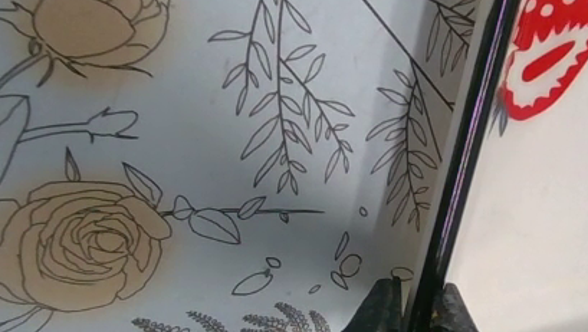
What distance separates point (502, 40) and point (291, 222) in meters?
0.059

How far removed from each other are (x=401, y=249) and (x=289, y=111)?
0.048 meters

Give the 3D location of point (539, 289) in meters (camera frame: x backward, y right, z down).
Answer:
(-0.177, 0.075, 0.037)

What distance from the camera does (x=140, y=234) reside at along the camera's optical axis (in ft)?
0.391

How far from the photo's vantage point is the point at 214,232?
0.410 ft

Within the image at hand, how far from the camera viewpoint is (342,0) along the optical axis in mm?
117

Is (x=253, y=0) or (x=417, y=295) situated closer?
(x=253, y=0)

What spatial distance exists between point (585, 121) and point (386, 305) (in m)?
0.080

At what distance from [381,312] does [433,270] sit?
0.102 ft

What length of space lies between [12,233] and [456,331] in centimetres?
7.4

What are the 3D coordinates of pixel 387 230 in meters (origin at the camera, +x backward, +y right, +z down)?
(-0.144, 0.022, 0.015)

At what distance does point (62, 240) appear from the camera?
0.373 feet

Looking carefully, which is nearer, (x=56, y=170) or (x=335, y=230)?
(x=56, y=170)

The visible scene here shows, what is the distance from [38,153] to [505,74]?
9.4 centimetres

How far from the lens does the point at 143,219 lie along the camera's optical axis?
118mm

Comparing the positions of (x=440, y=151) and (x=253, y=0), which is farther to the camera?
(x=440, y=151)

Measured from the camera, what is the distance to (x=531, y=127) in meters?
0.147

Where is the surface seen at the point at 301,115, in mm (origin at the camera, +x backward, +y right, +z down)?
(-123, 2, -10)

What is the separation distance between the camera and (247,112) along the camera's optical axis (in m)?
0.118

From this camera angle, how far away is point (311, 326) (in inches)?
5.73

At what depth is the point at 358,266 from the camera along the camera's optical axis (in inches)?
5.68
